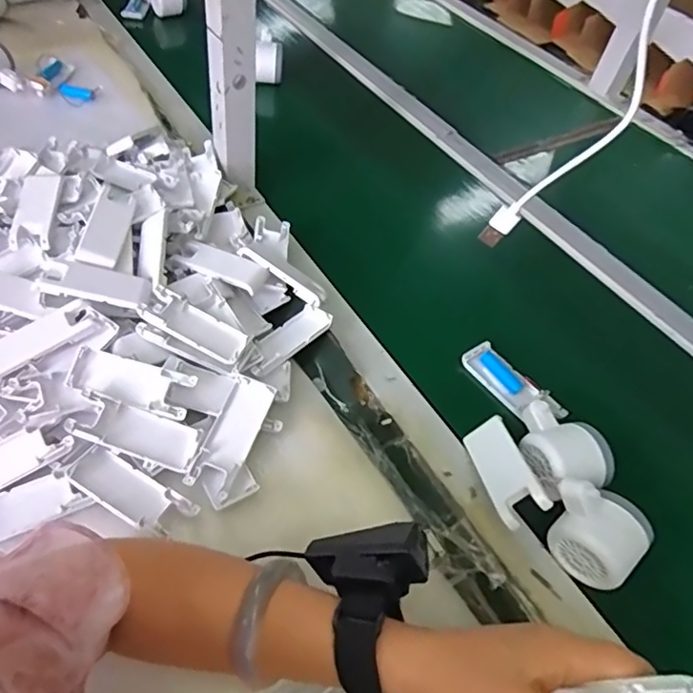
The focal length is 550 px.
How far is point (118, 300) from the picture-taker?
506mm

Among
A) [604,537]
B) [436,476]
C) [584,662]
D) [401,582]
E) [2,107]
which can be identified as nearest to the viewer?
[584,662]

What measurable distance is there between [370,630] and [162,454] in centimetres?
23.4

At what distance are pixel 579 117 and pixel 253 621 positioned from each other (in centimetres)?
100.3

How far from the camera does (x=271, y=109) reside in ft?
2.98

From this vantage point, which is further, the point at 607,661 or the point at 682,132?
the point at 682,132

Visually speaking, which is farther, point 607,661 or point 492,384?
point 492,384

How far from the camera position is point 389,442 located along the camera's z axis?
1.680 feet

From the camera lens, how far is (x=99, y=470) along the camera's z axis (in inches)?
17.00

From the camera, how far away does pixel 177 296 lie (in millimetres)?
515

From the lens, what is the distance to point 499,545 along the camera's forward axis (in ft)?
1.54

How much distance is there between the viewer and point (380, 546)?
1.070ft

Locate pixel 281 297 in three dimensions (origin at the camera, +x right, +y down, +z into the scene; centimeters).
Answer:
(-7.1, -5.1, 58.2)

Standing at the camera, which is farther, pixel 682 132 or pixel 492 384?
pixel 682 132

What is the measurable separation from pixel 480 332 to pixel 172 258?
0.48m

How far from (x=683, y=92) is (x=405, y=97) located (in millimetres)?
470

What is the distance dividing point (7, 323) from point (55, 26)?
77.3cm

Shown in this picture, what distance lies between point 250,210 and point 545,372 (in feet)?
1.57

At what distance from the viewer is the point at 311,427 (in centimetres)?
49.6

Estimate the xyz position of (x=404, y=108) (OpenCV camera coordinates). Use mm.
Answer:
(88, -376, 889)

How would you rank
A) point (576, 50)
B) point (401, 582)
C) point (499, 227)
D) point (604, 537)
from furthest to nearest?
point (576, 50) > point (604, 537) > point (499, 227) > point (401, 582)

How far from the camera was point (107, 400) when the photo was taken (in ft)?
1.45

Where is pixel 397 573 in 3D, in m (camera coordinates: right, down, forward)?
(0.027, 0.128, 0.317)
